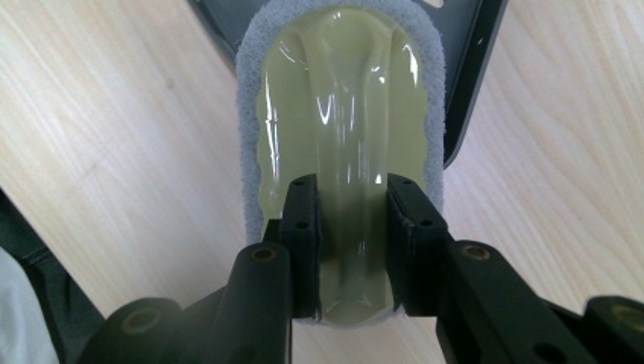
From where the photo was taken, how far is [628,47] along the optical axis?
21.1 centimetres

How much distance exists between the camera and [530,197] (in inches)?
9.17

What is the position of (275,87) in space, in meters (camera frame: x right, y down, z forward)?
(-0.014, -0.028, 0.098)

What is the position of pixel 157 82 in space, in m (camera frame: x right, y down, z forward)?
(-0.112, -0.068, 0.224)

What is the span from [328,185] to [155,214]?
195 mm

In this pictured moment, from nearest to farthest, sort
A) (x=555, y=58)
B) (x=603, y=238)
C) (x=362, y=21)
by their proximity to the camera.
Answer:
1. (x=362, y=21)
2. (x=555, y=58)
3. (x=603, y=238)

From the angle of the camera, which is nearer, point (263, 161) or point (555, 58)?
point (263, 161)

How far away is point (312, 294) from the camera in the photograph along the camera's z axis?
8.0 centimetres

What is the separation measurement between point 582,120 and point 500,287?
224 mm

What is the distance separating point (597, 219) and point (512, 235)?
0.060 meters

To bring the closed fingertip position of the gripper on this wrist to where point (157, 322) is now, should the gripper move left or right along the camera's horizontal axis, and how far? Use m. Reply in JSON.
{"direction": "left", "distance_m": 0.037}

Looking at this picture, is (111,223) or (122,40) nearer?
(122,40)

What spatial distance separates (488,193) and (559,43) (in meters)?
0.107

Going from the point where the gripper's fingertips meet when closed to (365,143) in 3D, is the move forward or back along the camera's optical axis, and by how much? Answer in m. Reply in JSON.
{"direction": "back", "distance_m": 0.021}

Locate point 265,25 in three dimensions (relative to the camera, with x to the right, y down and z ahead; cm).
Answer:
(-1.8, -5.0, 10.5)

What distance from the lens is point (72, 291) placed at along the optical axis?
0.343 meters

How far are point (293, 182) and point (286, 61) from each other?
0.035m

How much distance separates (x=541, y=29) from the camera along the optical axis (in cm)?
21.1

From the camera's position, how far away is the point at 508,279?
0.204 ft

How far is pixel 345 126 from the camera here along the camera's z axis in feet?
0.297

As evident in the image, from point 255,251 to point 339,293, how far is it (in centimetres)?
3.5

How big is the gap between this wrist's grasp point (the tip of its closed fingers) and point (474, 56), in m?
0.139

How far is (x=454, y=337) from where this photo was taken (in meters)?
0.070

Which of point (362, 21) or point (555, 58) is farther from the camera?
point (555, 58)

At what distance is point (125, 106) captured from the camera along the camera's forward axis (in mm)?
228

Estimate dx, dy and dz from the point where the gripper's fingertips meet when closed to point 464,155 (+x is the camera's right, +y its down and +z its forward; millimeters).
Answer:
(90, -25, 116)

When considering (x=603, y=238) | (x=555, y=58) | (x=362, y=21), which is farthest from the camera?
(x=603, y=238)
